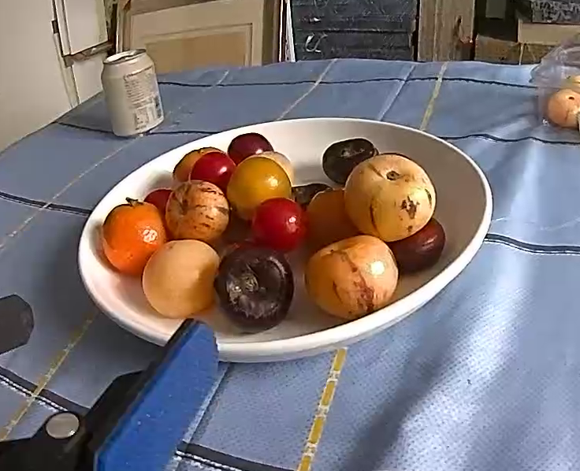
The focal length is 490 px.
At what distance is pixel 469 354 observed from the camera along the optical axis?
214mm

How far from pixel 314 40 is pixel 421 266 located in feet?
4.311

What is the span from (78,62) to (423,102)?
55.93 inches

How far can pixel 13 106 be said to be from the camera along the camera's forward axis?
1304 millimetres

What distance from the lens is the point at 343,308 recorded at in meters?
0.217

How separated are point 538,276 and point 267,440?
17.3 centimetres

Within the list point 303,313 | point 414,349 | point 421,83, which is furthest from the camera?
point 421,83

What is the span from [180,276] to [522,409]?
17.6 cm

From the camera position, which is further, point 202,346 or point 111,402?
point 202,346

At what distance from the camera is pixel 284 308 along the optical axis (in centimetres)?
23.6

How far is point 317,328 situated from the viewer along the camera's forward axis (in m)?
0.234

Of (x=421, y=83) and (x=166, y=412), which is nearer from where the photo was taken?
(x=166, y=412)

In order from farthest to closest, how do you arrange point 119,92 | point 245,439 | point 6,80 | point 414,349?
point 6,80 > point 119,92 > point 414,349 > point 245,439

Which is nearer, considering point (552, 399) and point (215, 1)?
point (552, 399)

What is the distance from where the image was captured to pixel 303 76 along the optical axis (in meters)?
0.628

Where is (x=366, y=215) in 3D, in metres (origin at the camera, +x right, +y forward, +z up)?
(0.037, 0.234, 0.010)

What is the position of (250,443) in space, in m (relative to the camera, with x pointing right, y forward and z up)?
(-0.021, 0.200, -0.091)

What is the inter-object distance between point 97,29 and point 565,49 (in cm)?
158.1

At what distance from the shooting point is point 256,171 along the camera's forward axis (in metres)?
0.287

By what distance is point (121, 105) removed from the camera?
20.17 inches

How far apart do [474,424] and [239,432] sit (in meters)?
0.103

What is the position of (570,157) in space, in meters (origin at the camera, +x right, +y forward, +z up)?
(0.234, 0.355, 0.064)

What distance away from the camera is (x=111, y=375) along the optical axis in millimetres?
244
